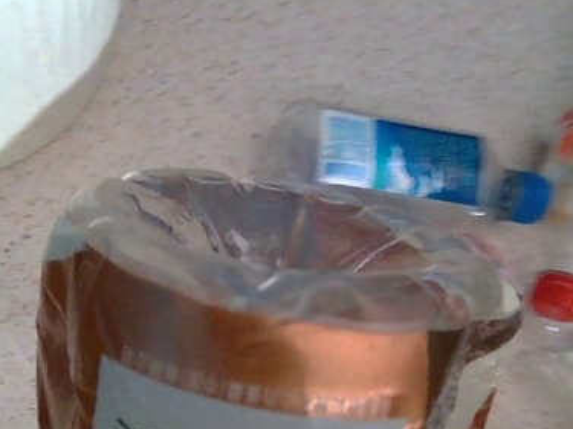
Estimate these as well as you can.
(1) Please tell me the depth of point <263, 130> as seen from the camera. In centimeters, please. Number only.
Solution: 36.7
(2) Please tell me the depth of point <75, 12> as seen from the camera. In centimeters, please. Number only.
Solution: 24.1
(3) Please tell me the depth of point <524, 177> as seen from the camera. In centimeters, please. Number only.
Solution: 35.6
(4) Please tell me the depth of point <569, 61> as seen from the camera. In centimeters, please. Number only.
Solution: 44.8
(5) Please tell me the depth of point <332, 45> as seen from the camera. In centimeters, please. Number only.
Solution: 39.9
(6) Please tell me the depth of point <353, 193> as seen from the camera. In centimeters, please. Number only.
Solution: 31.5
